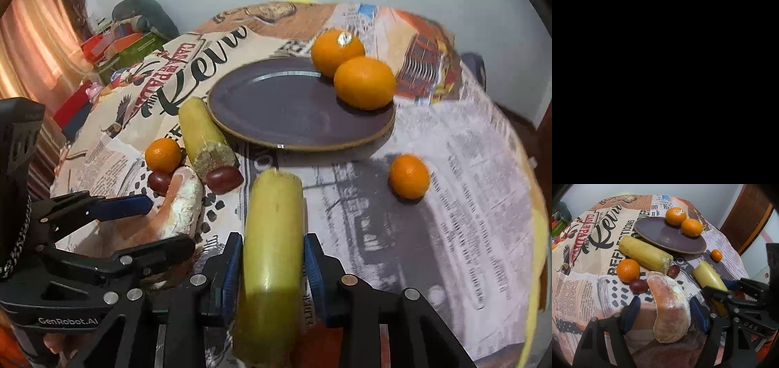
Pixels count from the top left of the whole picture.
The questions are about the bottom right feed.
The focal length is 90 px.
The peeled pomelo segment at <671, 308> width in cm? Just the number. 4.3
